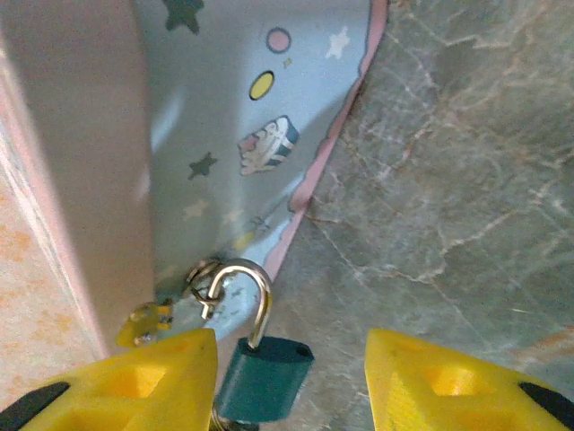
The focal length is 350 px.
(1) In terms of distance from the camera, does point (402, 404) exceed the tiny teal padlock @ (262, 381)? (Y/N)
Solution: N
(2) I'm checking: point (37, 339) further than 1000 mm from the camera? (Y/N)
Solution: N
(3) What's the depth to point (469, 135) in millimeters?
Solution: 77 mm
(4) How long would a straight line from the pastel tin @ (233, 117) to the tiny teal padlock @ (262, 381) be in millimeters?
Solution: 76 mm
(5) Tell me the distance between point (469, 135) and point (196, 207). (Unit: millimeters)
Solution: 67 mm
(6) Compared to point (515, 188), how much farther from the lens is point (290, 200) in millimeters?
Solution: 43 mm
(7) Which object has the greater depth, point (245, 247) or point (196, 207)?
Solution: point (245, 247)
